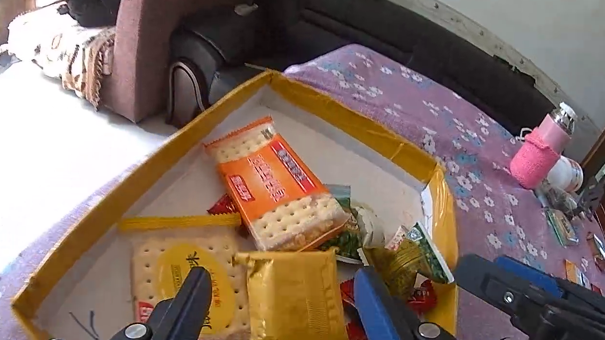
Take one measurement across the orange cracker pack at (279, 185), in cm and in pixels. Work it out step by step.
Physical size ≈ 5.4 cm
Opposite edges: (238, 207), (309, 170)
Size in pixels = √((309 − 238)² + (207 − 170)²) = 80 px
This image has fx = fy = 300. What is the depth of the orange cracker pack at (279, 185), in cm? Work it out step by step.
Depth = focal length × physical size / size in pixels = 300 × 5.4 / 80 = 20.2 cm
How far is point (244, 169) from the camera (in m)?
0.211
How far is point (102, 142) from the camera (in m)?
1.218
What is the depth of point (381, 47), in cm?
129.8
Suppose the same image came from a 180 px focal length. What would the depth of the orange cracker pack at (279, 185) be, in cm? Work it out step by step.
Depth = focal length × physical size / size in pixels = 180 × 5.4 / 80 = 12.2 cm
